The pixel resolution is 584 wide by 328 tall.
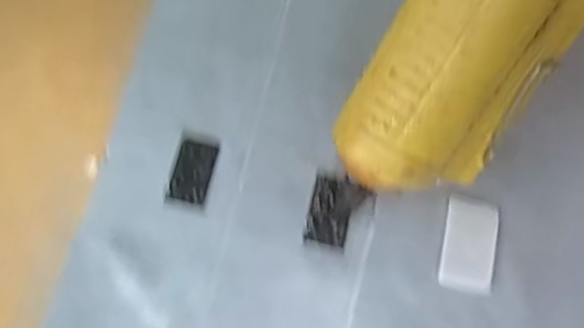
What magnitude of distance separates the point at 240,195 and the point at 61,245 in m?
0.07

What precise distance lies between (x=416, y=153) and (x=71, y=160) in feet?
0.43

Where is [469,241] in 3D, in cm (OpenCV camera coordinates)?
(6.5, 2.9, 21.3)

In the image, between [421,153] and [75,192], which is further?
[75,192]

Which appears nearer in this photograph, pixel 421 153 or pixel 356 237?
pixel 421 153

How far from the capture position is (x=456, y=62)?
168 mm

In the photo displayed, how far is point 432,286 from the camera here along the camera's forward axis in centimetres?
21.1

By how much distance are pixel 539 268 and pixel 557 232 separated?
0.02 m

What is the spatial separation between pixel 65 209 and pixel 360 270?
114 millimetres

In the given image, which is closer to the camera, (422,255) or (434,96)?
(434,96)

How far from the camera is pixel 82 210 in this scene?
21.6 centimetres

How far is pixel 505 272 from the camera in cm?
21.4

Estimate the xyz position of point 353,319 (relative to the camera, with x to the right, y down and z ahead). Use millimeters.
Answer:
(22, 56, 207)

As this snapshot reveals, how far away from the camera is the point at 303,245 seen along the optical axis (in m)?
0.22

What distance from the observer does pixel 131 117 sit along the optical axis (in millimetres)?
230

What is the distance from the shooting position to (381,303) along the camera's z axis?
20.9cm

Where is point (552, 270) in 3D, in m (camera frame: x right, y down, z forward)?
(0.096, 0.040, 0.214)

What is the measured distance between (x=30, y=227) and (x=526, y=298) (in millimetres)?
185

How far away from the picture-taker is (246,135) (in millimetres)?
230

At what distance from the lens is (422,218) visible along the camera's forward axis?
21.7cm

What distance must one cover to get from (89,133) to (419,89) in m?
0.13
